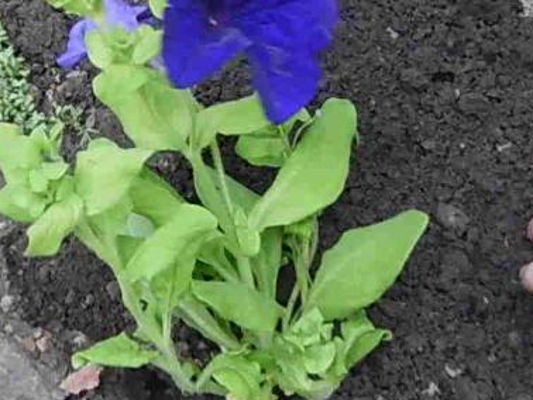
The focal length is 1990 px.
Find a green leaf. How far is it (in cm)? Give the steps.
Location: (312, 169)
Opposite edges: (264, 228), (354, 107)
Size in pixels = sqrt((354 - 264)**2 + (228 - 107)**2) = 151 px
True size ~ 6.1 cm
Distance from the camera = focal length * true size / size in pixels = 1990 * 6.1 / 151 = 80.4 cm
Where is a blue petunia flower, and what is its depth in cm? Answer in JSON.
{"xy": [244, 9], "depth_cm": 74.1}
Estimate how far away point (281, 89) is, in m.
0.727
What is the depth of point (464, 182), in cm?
90.8
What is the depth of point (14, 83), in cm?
94.7
